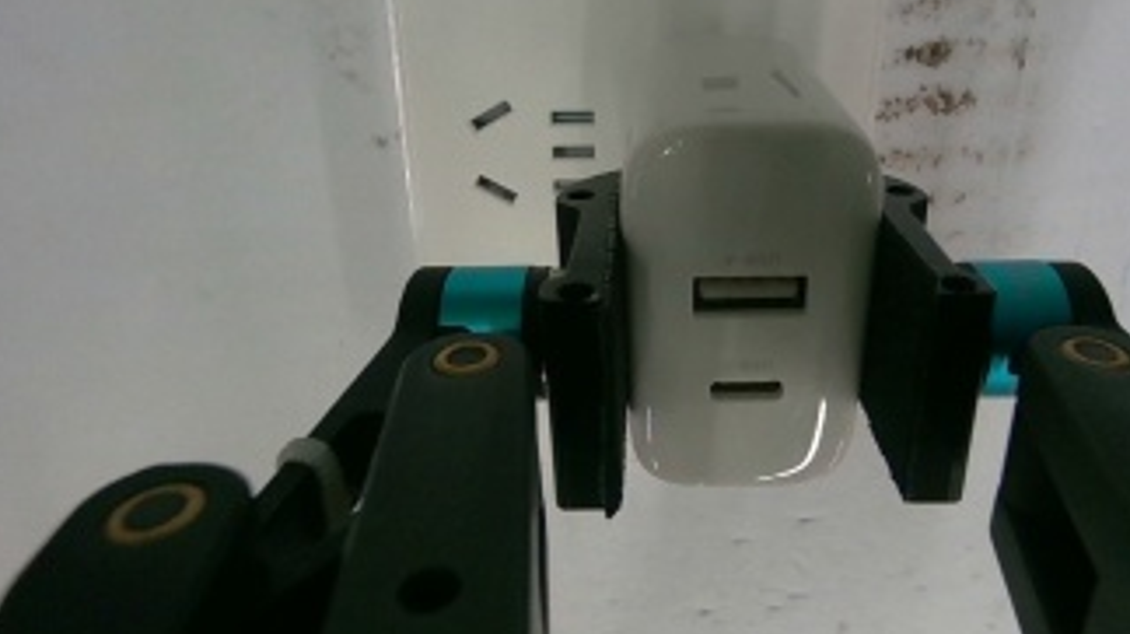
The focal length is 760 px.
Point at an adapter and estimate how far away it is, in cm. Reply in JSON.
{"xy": [750, 180], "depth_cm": 8.9}
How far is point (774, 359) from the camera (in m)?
0.10
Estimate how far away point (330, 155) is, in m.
0.16
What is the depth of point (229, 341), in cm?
17.7
